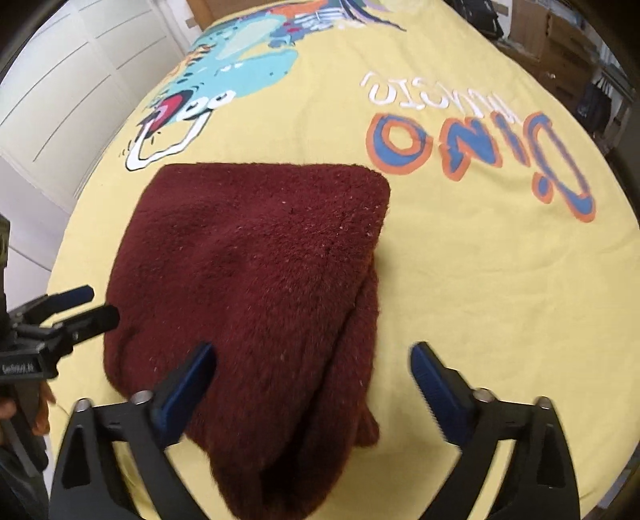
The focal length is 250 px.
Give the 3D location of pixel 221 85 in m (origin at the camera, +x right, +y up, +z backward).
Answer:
(-0.224, 0.447, -0.430)

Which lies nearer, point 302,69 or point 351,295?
point 351,295

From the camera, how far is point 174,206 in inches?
7.18

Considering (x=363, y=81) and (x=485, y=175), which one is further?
(x=363, y=81)

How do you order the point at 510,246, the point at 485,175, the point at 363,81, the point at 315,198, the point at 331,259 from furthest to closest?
1. the point at 363,81
2. the point at 485,175
3. the point at 510,246
4. the point at 315,198
5. the point at 331,259

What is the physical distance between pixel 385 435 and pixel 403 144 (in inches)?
11.41

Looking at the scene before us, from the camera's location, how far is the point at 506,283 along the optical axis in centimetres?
17.3

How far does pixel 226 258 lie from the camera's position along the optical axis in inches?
6.08

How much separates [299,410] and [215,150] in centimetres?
35.2

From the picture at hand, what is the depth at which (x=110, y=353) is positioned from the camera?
0.160m

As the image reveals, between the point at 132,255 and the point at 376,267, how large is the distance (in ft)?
0.708

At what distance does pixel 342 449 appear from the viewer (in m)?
0.108

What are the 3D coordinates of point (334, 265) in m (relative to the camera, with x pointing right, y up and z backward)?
(0.010, 0.004, -0.129)

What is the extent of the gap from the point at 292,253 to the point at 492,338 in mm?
174

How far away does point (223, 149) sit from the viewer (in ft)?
1.010

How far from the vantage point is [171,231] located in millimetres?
174

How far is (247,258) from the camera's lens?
14.8cm
